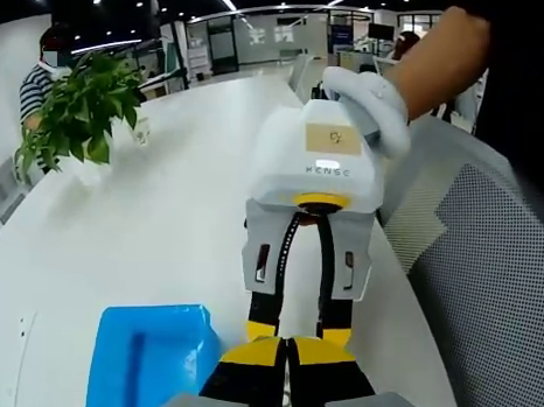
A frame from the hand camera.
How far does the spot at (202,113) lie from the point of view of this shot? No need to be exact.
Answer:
35 inches
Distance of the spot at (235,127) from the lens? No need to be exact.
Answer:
27 inches
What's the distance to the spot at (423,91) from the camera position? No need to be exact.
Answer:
8 inches
